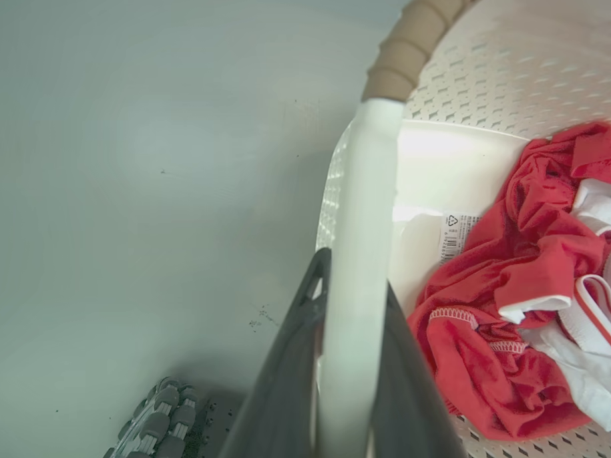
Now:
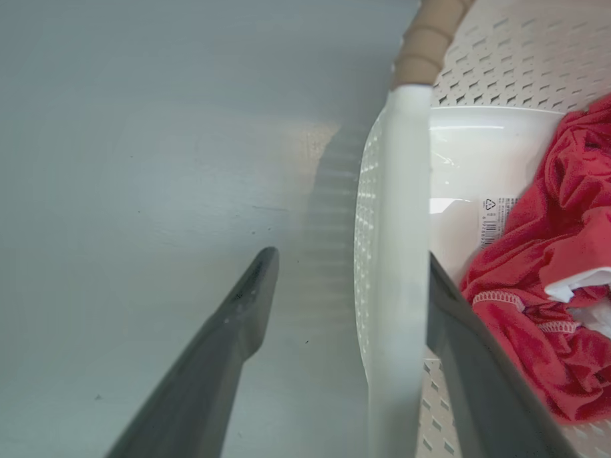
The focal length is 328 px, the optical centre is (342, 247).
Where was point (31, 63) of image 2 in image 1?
out of view
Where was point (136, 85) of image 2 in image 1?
out of view
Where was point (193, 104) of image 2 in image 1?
out of view
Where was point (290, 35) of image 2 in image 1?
out of view
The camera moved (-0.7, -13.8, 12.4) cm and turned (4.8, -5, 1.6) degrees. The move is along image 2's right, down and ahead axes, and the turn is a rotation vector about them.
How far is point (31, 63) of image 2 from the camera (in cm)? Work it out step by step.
In image 1: out of view, so can't triangulate
Depth ≈ 17.9 cm
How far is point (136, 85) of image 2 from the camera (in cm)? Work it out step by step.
In image 1: out of view, so can't triangulate
Depth ≈ 19.2 cm
